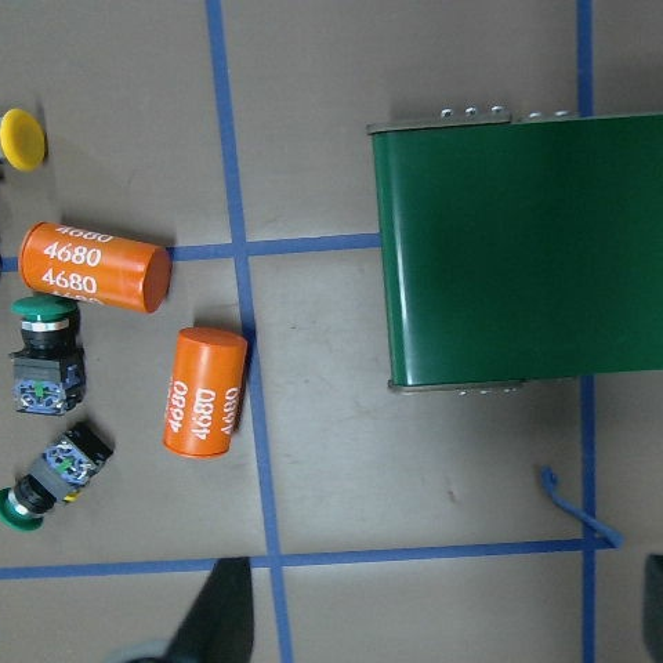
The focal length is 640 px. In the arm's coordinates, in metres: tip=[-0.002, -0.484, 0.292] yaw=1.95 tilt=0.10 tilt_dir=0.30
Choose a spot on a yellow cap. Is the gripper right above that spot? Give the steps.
Yellow cap: at (18, 134)
Spot straight below the gripper: (425, 352)
Error right in the picture ≈ -0.257 m
Error up in the picture ≈ 0.134 m
Picture right, in the arm's axes = (cos(yaw), sin(yaw)) = (cos(1.95), sin(1.95)) = (-0.370, 0.929)
Picture up, in the arm's axes = (-sin(yaw), cos(yaw)) = (-0.929, -0.370)
Move = error right × picture right + error up × picture up = -0.257 × (-0.370, 0.929) + 0.134 × (-0.929, -0.370) = (-0.029, -0.288) m
Target = tip + move = (-0.002, -0.484) + (-0.029, -0.288) = (-0.031, -0.772) m
Length of the move = √((-0.029)² + (-0.288)²) = 0.289 m
Lined up (within 0.02 m)? 0.289 ≥ 0.02, so no
